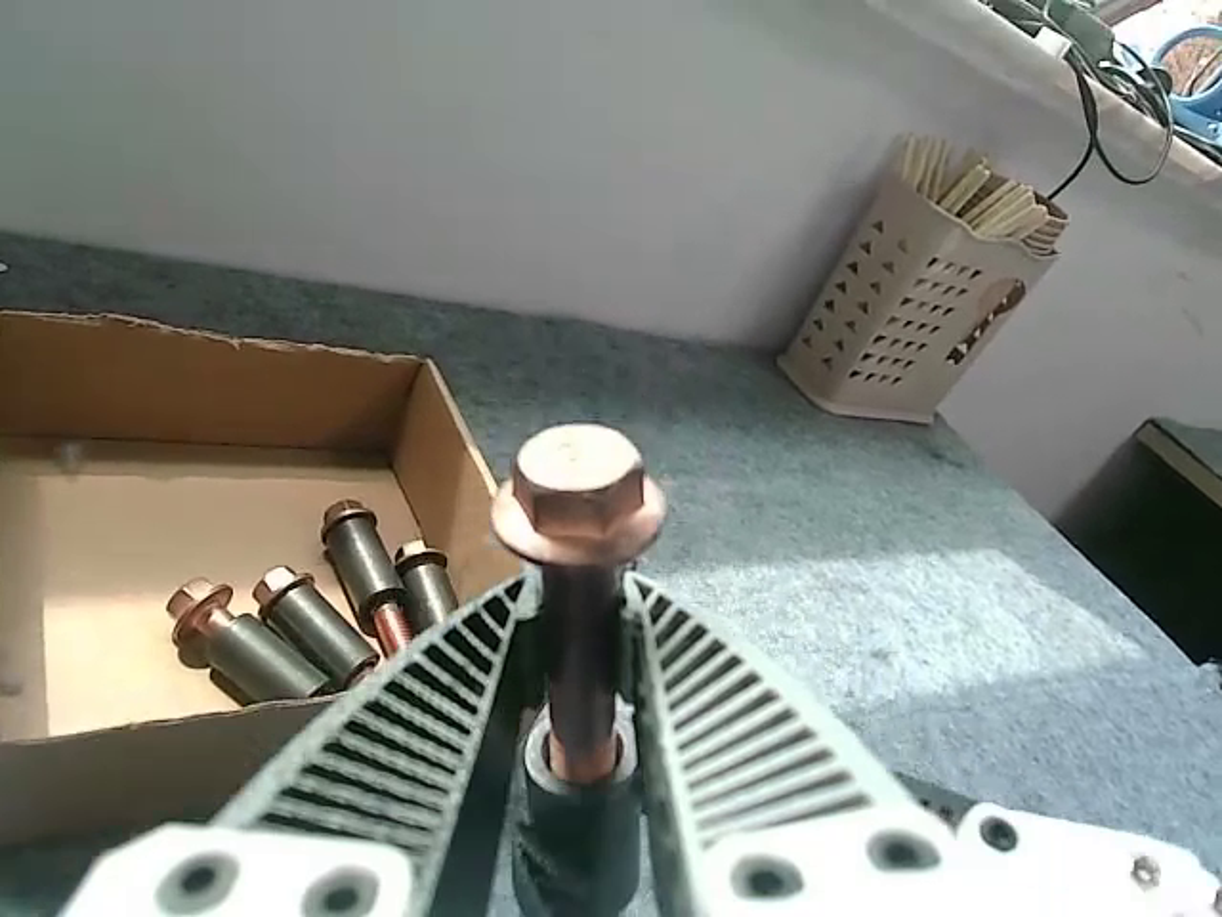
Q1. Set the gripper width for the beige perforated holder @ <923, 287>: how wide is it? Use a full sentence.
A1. The breadth of the beige perforated holder @ <923, 287> is about 12.1 centimeters.

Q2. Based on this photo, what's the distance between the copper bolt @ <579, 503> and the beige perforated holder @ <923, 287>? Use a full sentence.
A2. Measured in 3D, the distance from the copper bolt @ <579, 503> to the beige perforated holder @ <923, 287> is 49.0 centimeters.

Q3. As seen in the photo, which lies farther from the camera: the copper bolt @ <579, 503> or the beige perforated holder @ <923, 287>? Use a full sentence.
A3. Of the pair the copper bolt @ <579, 503> and the beige perforated holder @ <923, 287>, the one farther out is the beige perforated holder.

